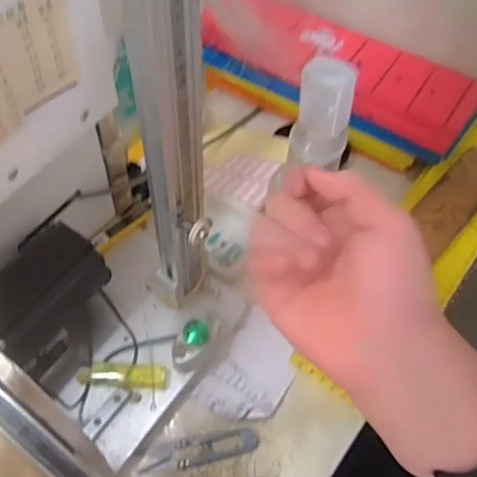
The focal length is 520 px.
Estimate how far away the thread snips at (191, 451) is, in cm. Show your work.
Endpoints: (140, 463), (259, 438)
True size ≈ 10.2 cm
Apparent size = √((259 - 140)² + (463 - 438)²) = 122 px
Depth = focal length × true size / apparent size = 520 × 10.2 / 122 = 43.5 cm
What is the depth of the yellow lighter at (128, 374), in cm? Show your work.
Endpoints: (76, 374), (169, 377)
True size ≈ 7.9 cm
Apparent size = √((169 - 76)² + (377 - 374)²) = 93 px
Depth = focal length × true size / apparent size = 520 × 7.9 / 93 = 44.2 cm
